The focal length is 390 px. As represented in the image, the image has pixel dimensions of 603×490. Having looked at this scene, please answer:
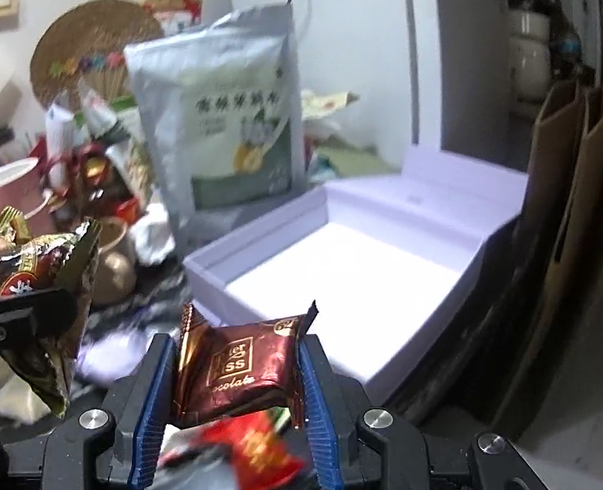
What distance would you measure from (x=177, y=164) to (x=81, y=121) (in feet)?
0.631

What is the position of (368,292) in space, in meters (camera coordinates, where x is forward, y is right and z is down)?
(0.399, 0.070, 0.049)

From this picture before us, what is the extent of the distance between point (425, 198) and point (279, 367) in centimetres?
42.8

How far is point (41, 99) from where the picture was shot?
0.506 meters

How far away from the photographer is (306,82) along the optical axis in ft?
2.421

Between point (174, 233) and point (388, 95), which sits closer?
point (174, 233)

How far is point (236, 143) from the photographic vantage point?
0.418m

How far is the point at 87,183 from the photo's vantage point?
1.262ft

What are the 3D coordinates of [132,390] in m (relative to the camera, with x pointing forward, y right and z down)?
(0.083, -0.040, 0.036)

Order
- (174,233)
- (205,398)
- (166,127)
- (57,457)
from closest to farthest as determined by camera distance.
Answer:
1. (57,457)
2. (205,398)
3. (166,127)
4. (174,233)

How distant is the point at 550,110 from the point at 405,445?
765mm

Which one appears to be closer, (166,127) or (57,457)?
(57,457)

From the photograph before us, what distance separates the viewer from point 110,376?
277 millimetres

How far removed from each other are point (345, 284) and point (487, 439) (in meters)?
0.341

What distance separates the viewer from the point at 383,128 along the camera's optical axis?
0.664 m

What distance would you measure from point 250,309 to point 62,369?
0.617ft

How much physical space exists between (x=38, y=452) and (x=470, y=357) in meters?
0.375

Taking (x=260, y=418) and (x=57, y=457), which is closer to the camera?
(x=57, y=457)

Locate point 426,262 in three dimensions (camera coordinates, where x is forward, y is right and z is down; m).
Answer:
(0.431, 0.144, 0.020)

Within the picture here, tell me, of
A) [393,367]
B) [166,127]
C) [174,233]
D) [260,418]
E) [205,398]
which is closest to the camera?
[205,398]

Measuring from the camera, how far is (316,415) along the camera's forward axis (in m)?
0.085

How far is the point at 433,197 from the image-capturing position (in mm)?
503

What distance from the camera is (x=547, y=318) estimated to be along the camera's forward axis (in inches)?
24.34
